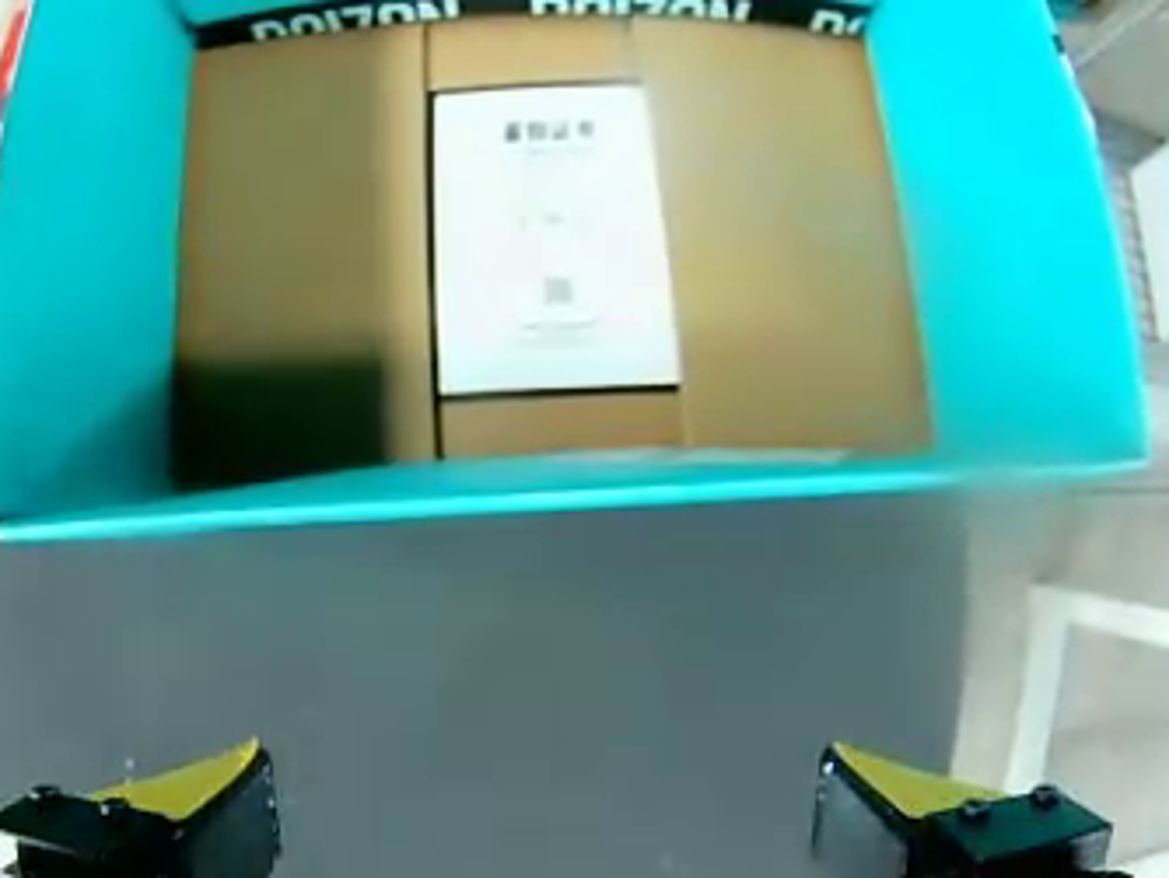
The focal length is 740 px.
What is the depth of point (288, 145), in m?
0.341
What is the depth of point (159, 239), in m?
0.320
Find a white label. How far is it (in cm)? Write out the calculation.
Location: (551, 250)
Opposite edges: (435, 243), (666, 234)
Size in pixels = √((666 - 435)² + (243 - 234)²) = 231 px
Physical size ≈ 11.4 cm
Depth = focal length · physical size / size in pixels = 740 · 11.4 / 231 = 36.5 cm
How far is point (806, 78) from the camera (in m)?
0.343
